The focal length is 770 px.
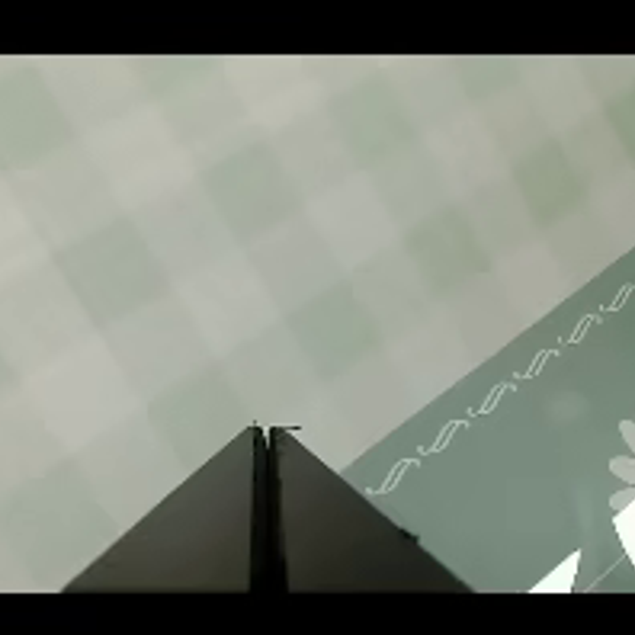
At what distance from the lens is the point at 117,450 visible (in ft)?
1.091

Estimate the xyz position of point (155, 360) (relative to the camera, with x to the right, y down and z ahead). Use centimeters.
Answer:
(-7.3, 1.9, 34.3)

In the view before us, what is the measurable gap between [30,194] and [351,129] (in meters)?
0.160

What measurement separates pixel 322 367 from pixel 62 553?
145 millimetres

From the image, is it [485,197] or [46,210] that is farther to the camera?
[485,197]

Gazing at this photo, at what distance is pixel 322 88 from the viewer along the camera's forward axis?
1.276ft

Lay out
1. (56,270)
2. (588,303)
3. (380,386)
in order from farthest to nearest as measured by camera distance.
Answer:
(588,303) → (380,386) → (56,270)

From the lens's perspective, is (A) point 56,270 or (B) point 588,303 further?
(B) point 588,303

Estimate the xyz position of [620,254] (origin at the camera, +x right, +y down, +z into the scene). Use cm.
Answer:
(17.3, -3.6, 45.1)

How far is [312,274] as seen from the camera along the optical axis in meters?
0.377

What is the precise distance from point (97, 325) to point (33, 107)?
10.0 cm

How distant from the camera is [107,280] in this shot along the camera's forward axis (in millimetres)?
339

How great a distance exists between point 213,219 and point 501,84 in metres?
0.184

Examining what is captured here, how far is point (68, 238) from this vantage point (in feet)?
1.097

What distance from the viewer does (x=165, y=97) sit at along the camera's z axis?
358 millimetres

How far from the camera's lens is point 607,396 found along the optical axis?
0.436 metres

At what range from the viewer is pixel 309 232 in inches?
14.90

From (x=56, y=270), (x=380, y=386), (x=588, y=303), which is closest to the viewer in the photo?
(x=56, y=270)

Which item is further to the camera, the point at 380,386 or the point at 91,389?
the point at 380,386

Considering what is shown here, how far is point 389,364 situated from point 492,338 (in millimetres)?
62

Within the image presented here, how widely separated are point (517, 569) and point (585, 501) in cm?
5.5

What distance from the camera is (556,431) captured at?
1.379 ft

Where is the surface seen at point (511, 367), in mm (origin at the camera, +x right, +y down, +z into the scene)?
(103, 27, 415)
